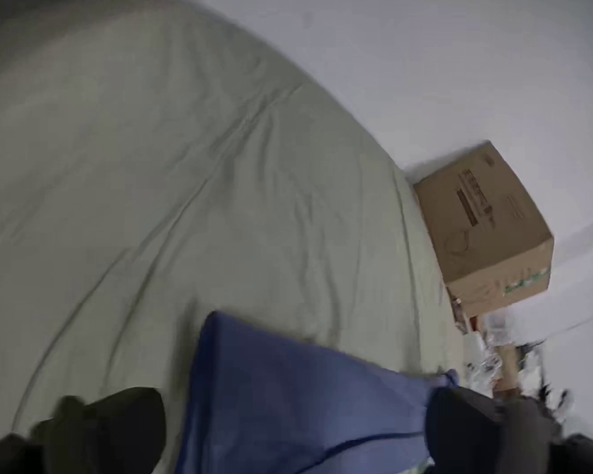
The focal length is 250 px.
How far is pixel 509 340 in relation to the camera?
3.542 feet

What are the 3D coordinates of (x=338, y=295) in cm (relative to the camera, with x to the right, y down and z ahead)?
(5.4, 7.5, 31.5)

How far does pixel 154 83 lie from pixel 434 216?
115.2 centimetres

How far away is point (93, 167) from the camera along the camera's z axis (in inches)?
6.55

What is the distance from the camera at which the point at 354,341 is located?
0.970ft

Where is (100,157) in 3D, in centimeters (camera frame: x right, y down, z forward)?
(-17.0, -7.7, 17.5)

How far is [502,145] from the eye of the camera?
97.7cm

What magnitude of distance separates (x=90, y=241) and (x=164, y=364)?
0.104 metres

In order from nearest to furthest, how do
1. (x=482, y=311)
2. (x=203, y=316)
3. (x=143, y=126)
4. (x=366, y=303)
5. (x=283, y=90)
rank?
1. (x=203, y=316)
2. (x=143, y=126)
3. (x=366, y=303)
4. (x=283, y=90)
5. (x=482, y=311)

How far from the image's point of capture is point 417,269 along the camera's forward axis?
0.620 m

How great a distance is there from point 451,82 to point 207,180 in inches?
43.07

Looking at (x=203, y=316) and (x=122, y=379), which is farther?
(x=203, y=316)

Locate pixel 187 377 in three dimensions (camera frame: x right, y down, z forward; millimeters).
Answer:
(-78, 96, 148)

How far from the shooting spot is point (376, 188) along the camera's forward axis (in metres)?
0.667

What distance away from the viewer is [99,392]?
0.333 feet

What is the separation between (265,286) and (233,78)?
1.309ft

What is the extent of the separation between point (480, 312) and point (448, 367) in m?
0.744

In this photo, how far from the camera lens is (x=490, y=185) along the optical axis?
0.901 m

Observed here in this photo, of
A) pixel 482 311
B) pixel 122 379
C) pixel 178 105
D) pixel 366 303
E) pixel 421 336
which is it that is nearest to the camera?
pixel 122 379

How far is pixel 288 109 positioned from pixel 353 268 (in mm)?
361

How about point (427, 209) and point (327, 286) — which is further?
point (427, 209)

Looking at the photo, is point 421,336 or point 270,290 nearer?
point 270,290

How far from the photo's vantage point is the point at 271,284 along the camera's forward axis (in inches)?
9.65
